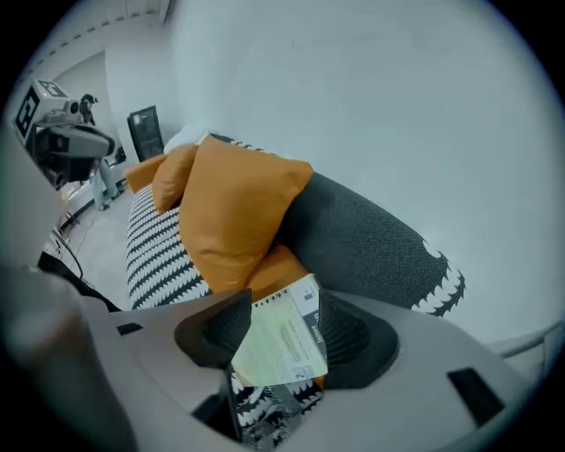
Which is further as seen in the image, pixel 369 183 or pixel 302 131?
pixel 302 131

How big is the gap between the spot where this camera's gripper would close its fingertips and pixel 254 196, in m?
0.177

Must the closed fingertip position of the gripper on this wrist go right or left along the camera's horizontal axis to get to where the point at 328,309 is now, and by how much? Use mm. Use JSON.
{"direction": "right", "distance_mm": 36}

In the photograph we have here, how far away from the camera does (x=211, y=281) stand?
298 mm

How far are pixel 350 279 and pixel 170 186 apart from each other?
810 mm

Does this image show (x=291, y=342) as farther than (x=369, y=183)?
No

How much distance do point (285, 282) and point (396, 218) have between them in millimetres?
257

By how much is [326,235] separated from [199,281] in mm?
371

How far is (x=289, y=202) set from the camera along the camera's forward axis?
0.239 metres

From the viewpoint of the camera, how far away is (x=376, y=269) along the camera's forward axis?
209 mm

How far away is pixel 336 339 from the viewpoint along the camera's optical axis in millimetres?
66

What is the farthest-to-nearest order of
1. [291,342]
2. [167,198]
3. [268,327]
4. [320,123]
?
[167,198], [320,123], [268,327], [291,342]

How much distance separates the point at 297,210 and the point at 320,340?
0.843ft

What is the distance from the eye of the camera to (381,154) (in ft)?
0.613

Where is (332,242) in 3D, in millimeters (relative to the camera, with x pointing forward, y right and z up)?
(261, 99, -35)

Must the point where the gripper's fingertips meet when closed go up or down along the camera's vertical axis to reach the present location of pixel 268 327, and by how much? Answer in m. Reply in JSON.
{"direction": "down", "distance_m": 0.137}

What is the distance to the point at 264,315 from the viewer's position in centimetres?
22.7

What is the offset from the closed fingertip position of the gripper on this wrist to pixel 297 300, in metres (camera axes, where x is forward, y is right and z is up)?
(0.107, 0.031, -0.078)

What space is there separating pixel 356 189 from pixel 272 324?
0.310m

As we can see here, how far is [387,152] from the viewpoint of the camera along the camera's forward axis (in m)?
0.177

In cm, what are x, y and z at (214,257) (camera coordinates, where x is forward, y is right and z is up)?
(27.6, -15.7, -7.3)

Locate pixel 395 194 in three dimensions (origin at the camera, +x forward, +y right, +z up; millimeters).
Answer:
(199, 203, 56)

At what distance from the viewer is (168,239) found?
0.443m

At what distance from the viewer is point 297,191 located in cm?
23.0

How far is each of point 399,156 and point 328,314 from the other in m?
0.254

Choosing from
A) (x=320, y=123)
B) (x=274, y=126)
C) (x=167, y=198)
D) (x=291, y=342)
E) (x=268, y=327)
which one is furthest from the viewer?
(x=167, y=198)
